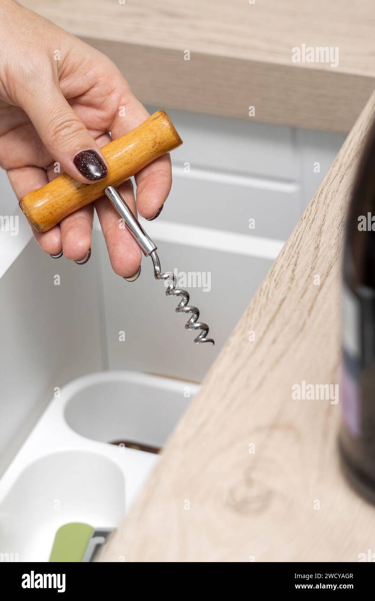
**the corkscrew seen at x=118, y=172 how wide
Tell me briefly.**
Measured across, the corkscrew seen at x=118, y=172 comes to 8.0 cm.

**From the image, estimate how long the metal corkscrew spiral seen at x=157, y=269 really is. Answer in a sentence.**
In real life, the metal corkscrew spiral seen at x=157, y=269 is about 9.1 cm long.

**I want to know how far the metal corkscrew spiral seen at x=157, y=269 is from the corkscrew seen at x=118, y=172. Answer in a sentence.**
Measured in 3D, the distance from the metal corkscrew spiral seen at x=157, y=269 to the corkscrew seen at x=118, y=172 is 5.2 cm.

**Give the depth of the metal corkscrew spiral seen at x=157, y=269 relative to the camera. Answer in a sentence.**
The z-distance from the camera to the metal corkscrew spiral seen at x=157, y=269 is 49.8 cm.

